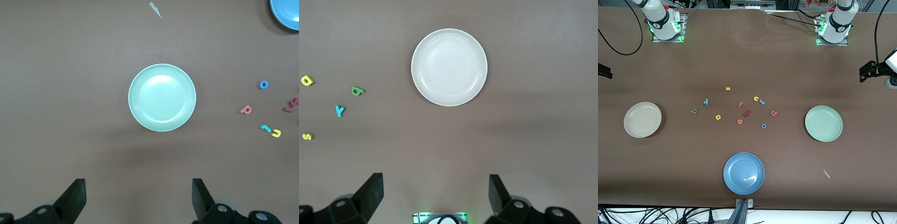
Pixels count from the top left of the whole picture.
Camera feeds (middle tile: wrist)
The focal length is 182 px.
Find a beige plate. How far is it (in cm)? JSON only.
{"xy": [448, 67], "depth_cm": 48.8}
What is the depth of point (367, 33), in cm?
46.5
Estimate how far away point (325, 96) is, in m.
0.517
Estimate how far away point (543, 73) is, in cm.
49.7
